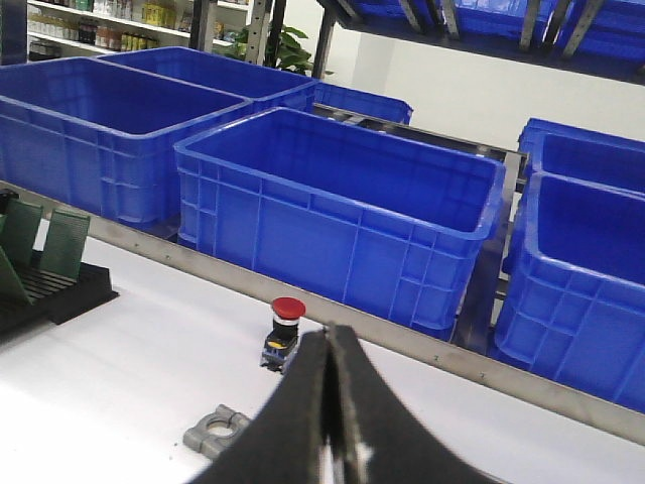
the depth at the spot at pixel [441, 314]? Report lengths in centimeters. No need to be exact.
61 cm.
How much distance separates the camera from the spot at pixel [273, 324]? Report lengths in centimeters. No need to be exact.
54 cm.
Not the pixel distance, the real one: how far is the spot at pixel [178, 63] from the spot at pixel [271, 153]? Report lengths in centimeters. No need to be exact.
58 cm.
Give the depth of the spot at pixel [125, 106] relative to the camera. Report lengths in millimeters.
1083 mm.
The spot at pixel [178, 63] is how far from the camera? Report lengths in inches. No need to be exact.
53 in.
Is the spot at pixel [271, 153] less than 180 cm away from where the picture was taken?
Yes.
